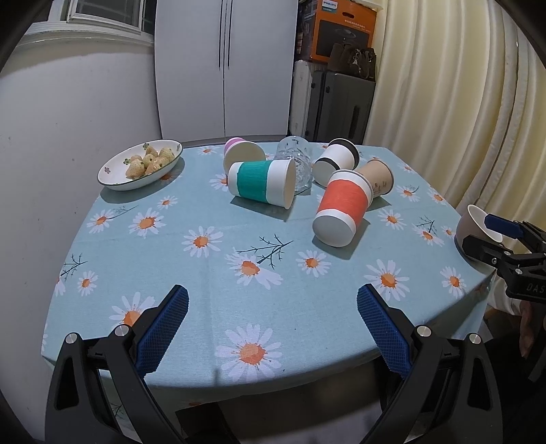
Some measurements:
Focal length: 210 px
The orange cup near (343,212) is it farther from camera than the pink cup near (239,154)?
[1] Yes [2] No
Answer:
2
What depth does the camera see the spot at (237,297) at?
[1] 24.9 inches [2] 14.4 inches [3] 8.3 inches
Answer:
3
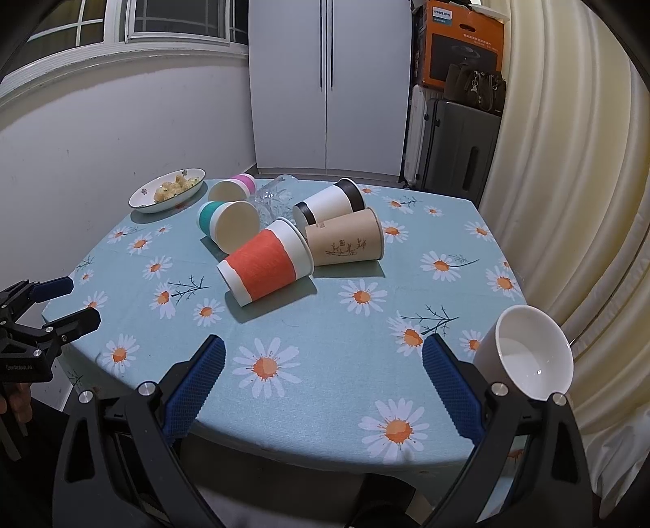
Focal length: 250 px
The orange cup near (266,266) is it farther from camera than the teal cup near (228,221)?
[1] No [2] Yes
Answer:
1
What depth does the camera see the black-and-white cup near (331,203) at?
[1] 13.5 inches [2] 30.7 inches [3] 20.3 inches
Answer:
1
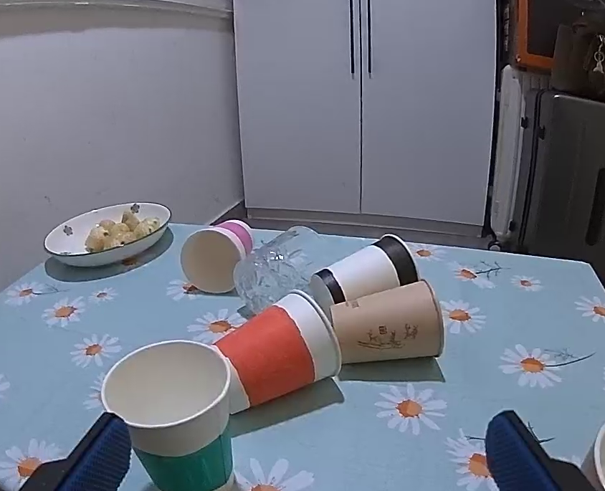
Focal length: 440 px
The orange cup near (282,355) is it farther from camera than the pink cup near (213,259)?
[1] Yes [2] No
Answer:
2
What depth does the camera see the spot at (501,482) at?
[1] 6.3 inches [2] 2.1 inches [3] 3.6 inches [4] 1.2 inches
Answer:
3
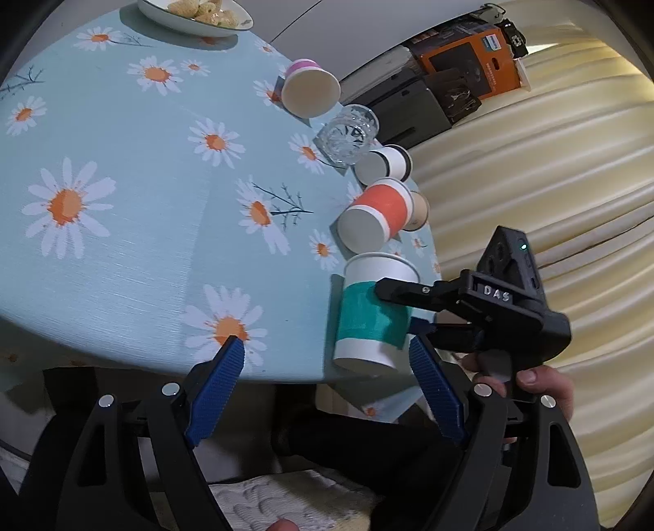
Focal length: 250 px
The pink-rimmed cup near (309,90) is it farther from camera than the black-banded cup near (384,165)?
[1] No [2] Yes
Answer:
1
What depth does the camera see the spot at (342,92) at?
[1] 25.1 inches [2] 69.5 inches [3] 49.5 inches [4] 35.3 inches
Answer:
3
